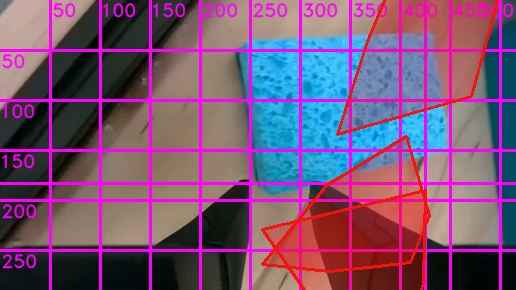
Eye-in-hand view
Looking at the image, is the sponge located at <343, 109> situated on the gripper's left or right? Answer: right
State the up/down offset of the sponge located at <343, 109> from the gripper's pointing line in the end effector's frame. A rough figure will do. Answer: 3 cm up
